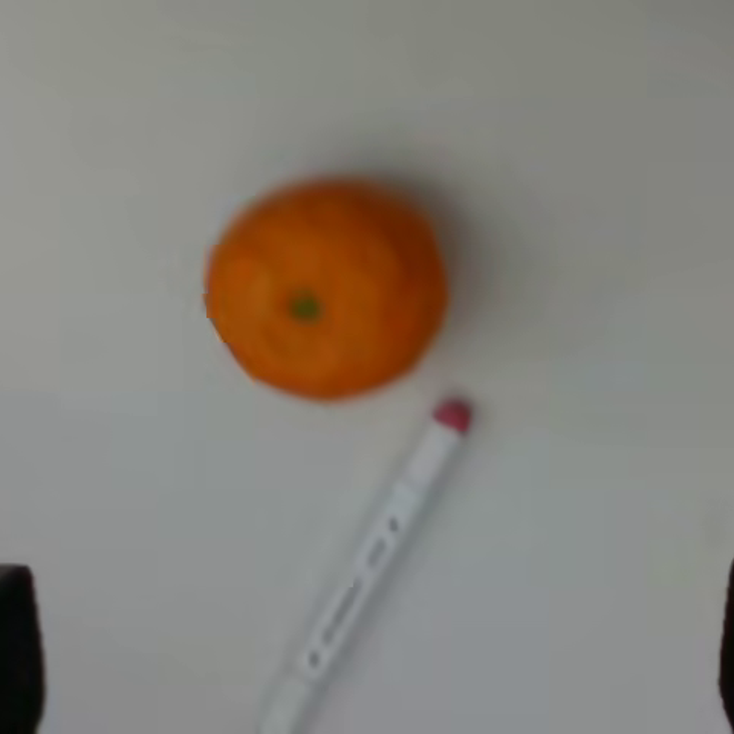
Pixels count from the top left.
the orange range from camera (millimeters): 255
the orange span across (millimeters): 71
